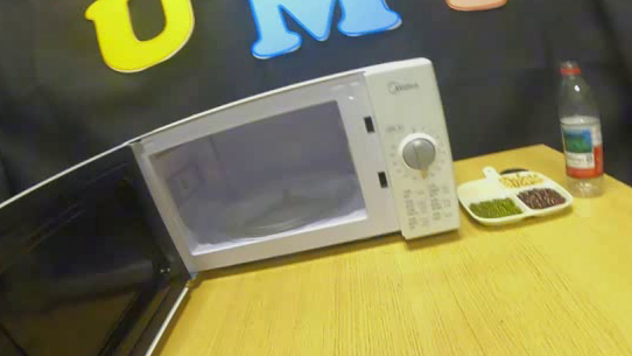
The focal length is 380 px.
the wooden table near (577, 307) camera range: 26.0cm
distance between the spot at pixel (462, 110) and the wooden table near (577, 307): 66.1cm
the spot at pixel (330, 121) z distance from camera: 48.0cm
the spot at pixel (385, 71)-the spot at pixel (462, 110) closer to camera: the spot at pixel (385, 71)
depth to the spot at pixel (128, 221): 42.0cm
